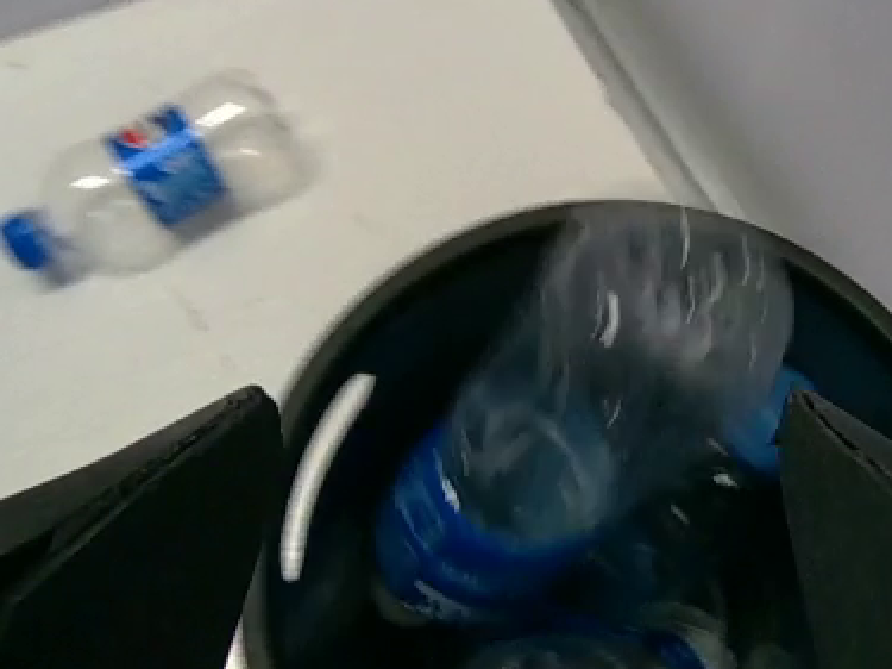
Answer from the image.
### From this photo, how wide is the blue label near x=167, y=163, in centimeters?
4.0

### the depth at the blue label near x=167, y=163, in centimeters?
48.3

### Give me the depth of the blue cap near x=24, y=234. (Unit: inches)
18.8

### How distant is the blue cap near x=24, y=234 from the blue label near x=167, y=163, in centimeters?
8.2

